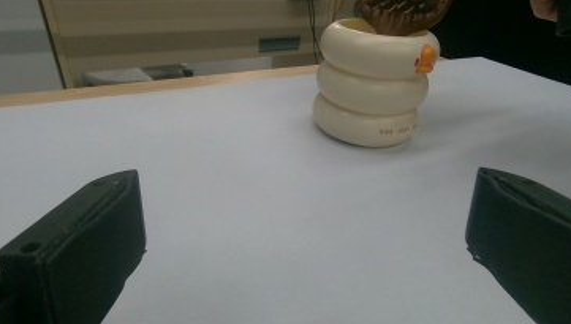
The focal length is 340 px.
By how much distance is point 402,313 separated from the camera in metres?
0.177

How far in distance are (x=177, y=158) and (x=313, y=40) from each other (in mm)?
1513

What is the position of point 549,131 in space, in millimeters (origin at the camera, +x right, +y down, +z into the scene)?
(286, -33, 384)

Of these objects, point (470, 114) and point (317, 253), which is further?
point (470, 114)

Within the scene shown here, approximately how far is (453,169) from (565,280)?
10.01 inches

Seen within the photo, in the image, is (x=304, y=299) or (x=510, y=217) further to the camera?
(x=304, y=299)

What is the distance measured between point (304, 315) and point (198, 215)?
9.5cm

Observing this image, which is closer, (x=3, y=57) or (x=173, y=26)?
(x=3, y=57)

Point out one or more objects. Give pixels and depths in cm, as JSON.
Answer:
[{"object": "cup", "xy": [372, 90], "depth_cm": 28.7}]

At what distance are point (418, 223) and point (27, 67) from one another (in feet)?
4.499

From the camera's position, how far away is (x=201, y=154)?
0.289 m

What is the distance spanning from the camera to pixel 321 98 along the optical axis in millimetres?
327

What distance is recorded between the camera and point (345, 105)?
0.304 meters

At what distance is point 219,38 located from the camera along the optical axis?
4.751ft

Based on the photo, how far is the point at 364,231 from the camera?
8.90 inches

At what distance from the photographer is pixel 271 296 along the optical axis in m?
0.178

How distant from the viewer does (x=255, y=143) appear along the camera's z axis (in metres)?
0.312

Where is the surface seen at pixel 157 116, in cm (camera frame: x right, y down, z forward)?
(-13.1, -4.7, 34.2)
